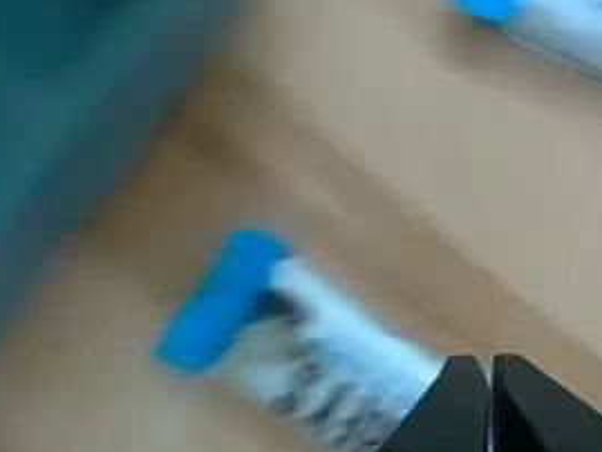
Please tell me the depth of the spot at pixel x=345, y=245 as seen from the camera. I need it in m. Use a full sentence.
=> The camera is separated from the spot at pixel x=345, y=245 by 0.169 metres.
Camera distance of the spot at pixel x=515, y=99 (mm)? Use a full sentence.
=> The range from the camera to the spot at pixel x=515, y=99 is 165 millimetres.
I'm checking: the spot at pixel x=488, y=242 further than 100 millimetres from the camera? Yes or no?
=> Yes.
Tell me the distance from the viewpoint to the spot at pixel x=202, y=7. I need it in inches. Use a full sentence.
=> The distance from the camera to the spot at pixel x=202, y=7 is 6.0 inches.
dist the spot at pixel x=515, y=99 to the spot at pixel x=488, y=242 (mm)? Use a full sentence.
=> The distance from the spot at pixel x=515, y=99 to the spot at pixel x=488, y=242 is 34 millimetres.
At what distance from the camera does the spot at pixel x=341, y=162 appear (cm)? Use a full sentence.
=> The spot at pixel x=341, y=162 lies at roughly 17.1 centimetres from the camera.
